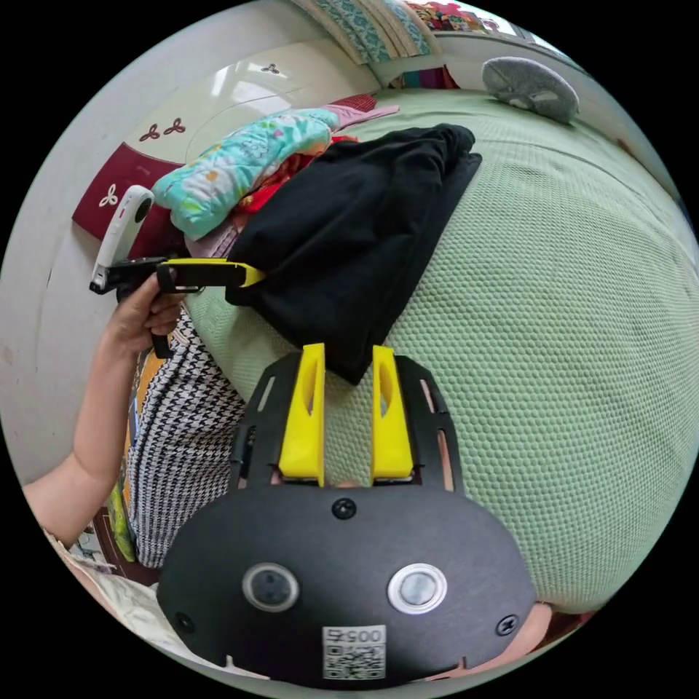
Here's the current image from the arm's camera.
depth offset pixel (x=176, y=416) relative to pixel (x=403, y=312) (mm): 236
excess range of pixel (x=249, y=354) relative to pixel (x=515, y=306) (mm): 131
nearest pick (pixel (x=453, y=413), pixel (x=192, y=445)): pixel (x=453, y=413)
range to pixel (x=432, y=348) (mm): 165
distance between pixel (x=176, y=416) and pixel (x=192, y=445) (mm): 132
